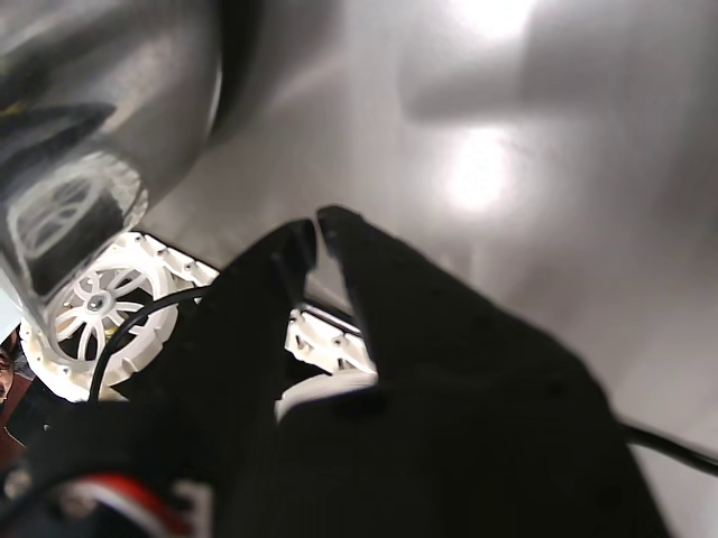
From the camera's point of view, is point (422, 46) more than 20 cm away?

No

Less than 60 cm from the camera: is that where point (167, 251) is?

Yes

If you measured straight from point (167, 251) to point (682, 271) with a ruler, what would you get?

26.0 cm

